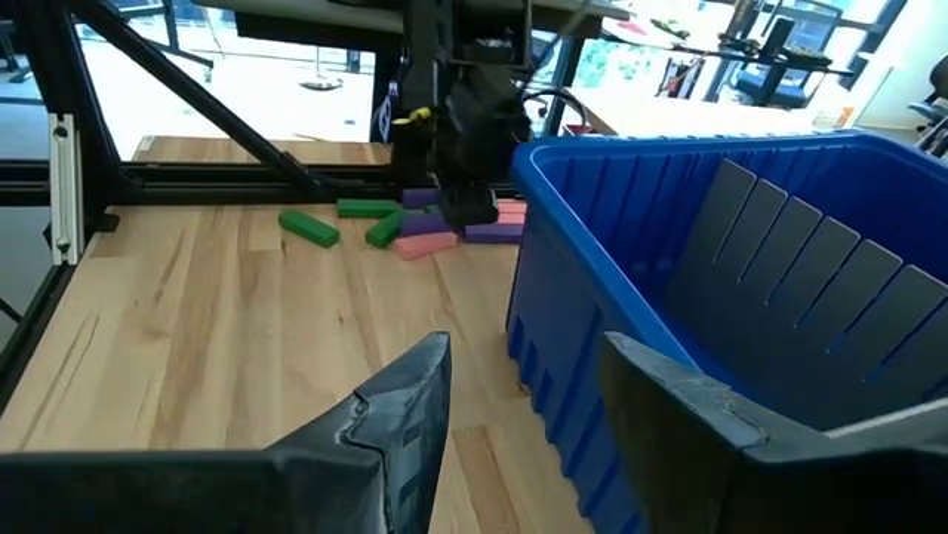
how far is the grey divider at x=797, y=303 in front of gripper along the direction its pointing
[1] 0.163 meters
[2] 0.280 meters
2
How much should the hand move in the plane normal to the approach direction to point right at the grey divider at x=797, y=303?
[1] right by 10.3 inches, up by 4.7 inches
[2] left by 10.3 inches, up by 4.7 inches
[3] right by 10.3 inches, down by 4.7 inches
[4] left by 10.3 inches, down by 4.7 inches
3
